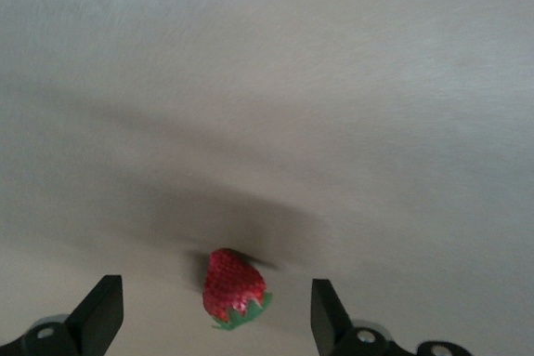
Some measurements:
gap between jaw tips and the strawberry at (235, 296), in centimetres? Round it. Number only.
1
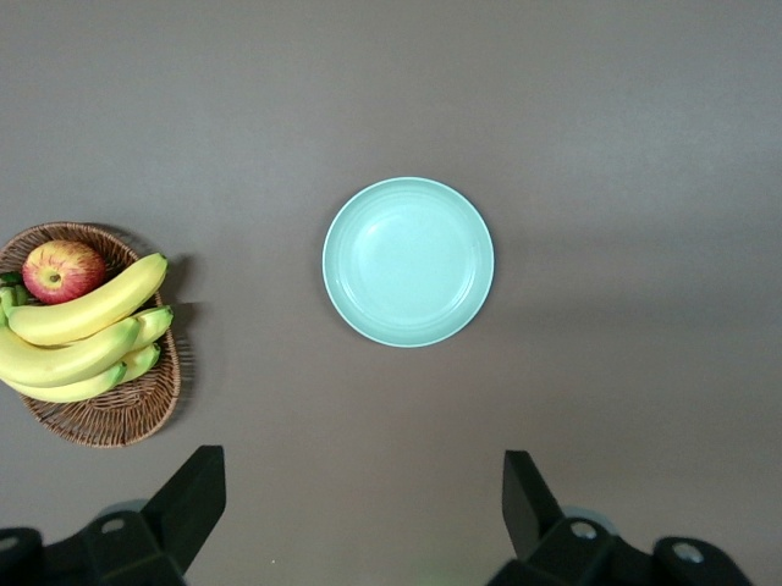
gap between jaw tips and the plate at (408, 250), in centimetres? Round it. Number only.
42
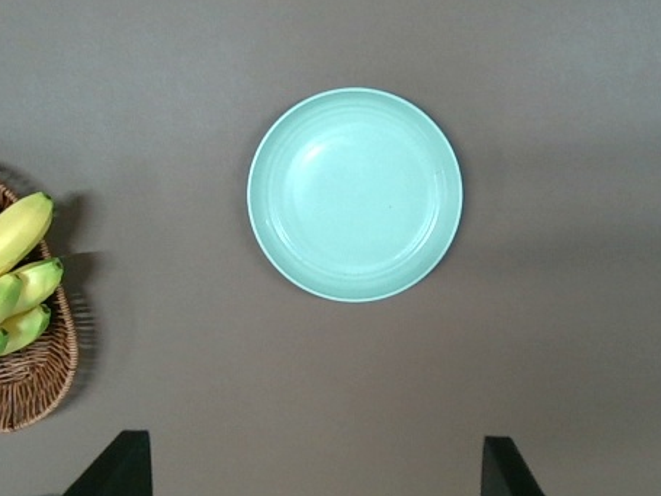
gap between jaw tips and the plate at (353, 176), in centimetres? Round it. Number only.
40
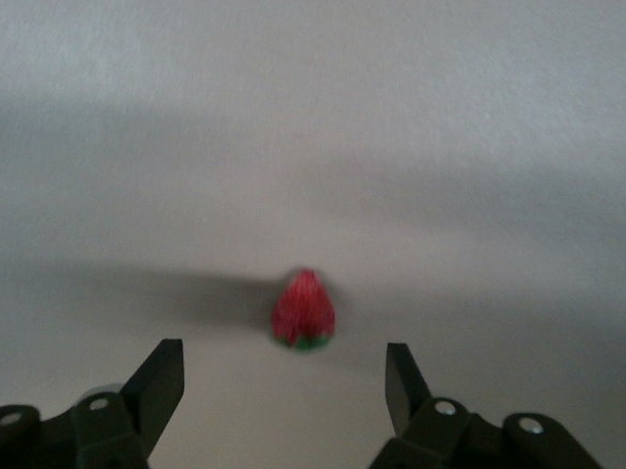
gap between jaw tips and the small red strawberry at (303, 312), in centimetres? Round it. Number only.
5
